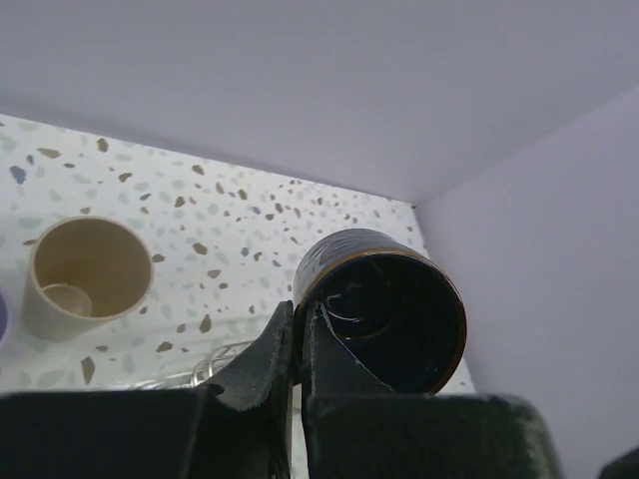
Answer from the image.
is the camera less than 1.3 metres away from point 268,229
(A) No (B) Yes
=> (B)
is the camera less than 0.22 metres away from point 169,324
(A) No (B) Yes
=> (A)
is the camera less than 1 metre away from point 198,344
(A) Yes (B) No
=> (A)
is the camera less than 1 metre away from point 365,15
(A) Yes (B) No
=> (A)
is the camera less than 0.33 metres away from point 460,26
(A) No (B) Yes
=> (A)
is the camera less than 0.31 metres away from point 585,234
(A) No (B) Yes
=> (A)
